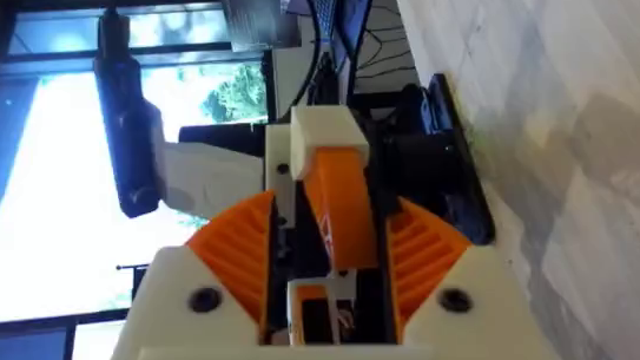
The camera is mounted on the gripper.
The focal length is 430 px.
the spot at <487, 74> range from camera (feet) = 1.2
nearer item, the spot at <301, 46> vs the spot at <565, 50> = spot at <565, 50>
depth of the spot at <571, 189> (feet) = 0.9
the spot at <60, 110> observed depth (feet) = 8.7
closest between the spot at <79, 30> and the spot at <83, 230> = spot at <83, 230>
